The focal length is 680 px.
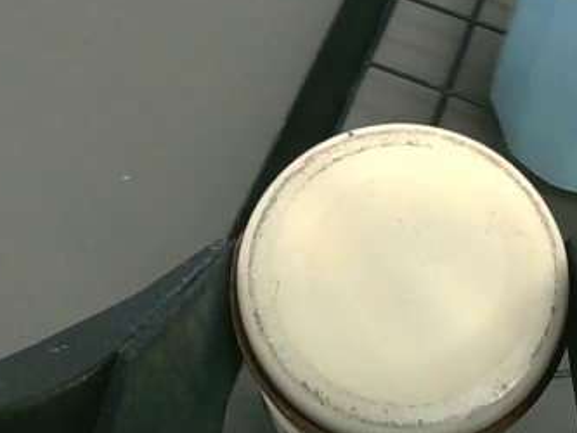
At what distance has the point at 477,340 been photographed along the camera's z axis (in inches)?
4.64

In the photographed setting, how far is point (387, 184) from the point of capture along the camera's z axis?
0.133m

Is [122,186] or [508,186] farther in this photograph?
[122,186]

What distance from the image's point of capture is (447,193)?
0.131 meters

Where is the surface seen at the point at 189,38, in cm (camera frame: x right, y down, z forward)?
(-4.2, -7.7, 29.8)

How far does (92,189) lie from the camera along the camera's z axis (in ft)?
0.903

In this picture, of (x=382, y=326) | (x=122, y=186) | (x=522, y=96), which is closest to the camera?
(x=382, y=326)

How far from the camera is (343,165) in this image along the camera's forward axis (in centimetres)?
13.6

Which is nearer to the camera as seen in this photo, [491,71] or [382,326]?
[382,326]

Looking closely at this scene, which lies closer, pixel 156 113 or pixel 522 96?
pixel 522 96

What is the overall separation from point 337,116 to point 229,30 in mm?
83

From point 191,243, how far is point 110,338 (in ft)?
0.536

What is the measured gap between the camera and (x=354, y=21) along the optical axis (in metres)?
0.228

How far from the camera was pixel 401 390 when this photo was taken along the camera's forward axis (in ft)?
0.380

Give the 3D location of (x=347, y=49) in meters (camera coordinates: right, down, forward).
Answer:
(0.020, -0.057, 0.229)

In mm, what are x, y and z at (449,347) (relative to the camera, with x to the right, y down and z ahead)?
(28, 23, 118)

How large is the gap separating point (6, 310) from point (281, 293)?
16.8cm

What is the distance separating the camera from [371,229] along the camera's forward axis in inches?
5.07

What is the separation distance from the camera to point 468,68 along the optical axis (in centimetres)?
25.3

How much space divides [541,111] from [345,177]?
0.095 m

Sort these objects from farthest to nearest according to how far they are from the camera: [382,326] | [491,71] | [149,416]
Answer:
[491,71]
[382,326]
[149,416]

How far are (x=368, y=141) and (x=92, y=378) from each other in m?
0.074

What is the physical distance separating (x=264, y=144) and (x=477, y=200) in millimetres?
152
